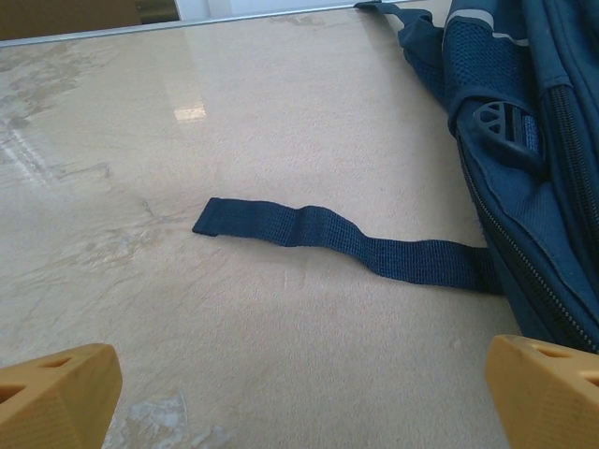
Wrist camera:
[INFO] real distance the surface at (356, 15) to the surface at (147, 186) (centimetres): 26.6
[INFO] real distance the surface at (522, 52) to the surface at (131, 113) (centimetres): 26.2
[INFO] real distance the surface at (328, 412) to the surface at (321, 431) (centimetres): 0.8
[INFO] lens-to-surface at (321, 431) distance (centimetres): 13.7
